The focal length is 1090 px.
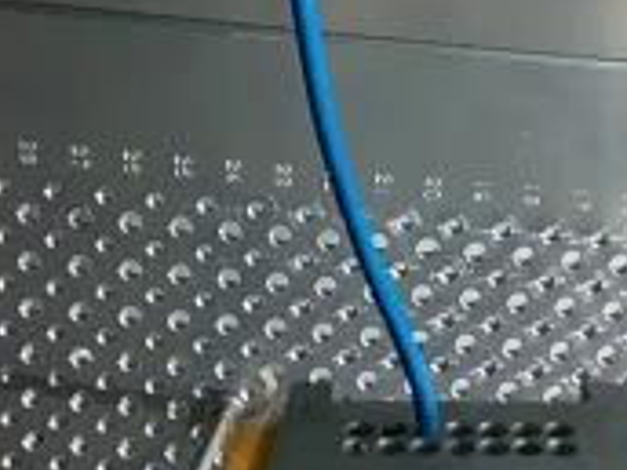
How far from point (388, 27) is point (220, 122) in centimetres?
7.5

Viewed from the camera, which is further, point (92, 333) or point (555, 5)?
point (92, 333)

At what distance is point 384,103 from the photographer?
432 millimetres

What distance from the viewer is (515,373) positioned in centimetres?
45.3

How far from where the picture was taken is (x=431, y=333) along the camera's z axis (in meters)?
0.453

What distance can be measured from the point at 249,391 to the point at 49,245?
0.329 ft

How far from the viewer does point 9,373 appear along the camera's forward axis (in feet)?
1.562

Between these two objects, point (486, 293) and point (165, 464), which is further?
point (165, 464)

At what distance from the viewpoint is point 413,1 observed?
0.422m

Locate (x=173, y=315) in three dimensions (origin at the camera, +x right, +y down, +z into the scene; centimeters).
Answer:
(-5.8, 3.4, 46.4)

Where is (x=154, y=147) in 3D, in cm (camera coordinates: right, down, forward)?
(-6.2, -3.4, 44.6)

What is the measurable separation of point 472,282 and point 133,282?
0.455ft

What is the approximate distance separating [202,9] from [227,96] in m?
0.034

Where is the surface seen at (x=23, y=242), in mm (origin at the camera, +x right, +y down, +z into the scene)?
(-116, 4, 462)

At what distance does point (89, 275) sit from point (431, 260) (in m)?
0.140

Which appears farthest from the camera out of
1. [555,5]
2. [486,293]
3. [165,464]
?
[165,464]

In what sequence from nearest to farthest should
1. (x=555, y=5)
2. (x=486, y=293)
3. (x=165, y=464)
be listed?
(x=555, y=5), (x=486, y=293), (x=165, y=464)

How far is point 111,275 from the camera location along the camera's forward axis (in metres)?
0.461

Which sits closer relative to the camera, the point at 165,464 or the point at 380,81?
the point at 380,81

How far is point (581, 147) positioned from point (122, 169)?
18.2cm

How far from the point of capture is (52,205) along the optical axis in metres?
0.457

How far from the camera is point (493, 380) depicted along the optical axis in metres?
0.456

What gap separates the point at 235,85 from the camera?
1.433ft
